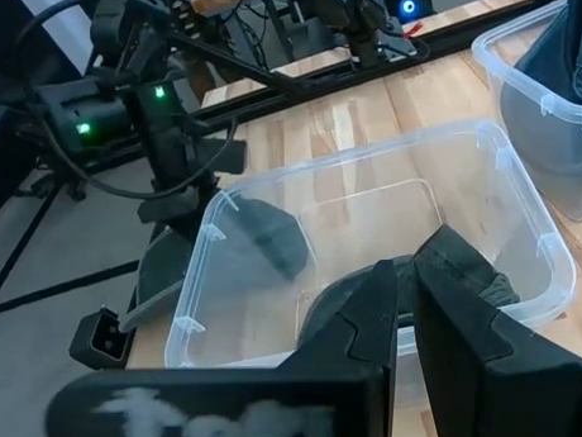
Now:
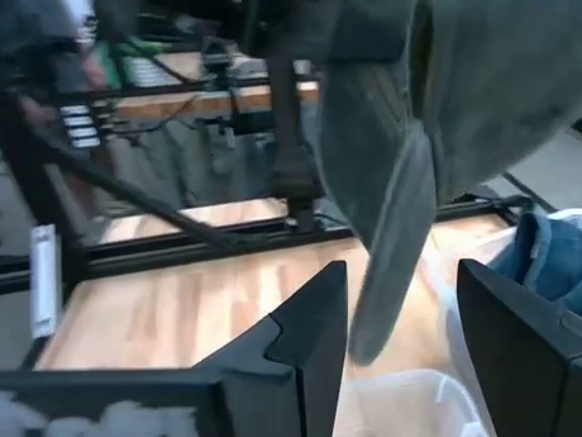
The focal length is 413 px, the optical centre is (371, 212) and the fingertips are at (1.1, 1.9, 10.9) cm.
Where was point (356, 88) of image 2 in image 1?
out of view
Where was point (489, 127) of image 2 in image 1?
out of view
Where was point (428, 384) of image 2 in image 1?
[469, 134]
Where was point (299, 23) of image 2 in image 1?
out of view
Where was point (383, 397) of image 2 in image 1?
[430, 147]
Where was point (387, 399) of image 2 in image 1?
[433, 148]
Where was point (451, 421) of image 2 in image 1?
[488, 157]
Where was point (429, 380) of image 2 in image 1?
[469, 128]
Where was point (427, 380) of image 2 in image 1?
[468, 131]
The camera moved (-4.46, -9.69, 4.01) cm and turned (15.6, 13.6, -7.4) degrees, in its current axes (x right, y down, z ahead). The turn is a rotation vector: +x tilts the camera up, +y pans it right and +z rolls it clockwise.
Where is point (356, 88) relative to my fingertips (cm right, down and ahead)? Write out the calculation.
Match in image 1: out of view, so can't triangulate
Depth ≈ 20.8 cm
Right of the camera = (x − centre x) × depth ÷ focal length = (356 − 371) × 20.8 ÷ 413 = -0.8 cm
Down from the camera = (y − centre y) × depth ÷ focal length = (88 − 212) × 20.8 ÷ 413 = -6.2 cm
From the fingertips = (right, down, depth) − fingertips = (-0.8, -6.2, 20.8) − (1.1, 1.9, 10.9) = (-1.9, -8.1, 9.9) cm
Between the fingers? no
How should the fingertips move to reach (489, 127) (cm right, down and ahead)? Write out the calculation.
Match in image 1: out of view, so can't triangulate
Depth ≈ 12.3 cm
Right of the camera = (x − centre x) × depth ÷ focal length = (489 − 371) × 12.3 ÷ 413 = 3.5 cm
Down from the camera = (y − centre y) × depth ÷ focal length = (127 − 212) × 12.3 ÷ 413 = -2.5 cm
From the fingertips = (right, down, depth) − fingertips = (3.5, -2.5, 12.3) − (1.1, 1.9, 10.9) = (2.4, -4.4, 1.4) cm
Between the fingers? no
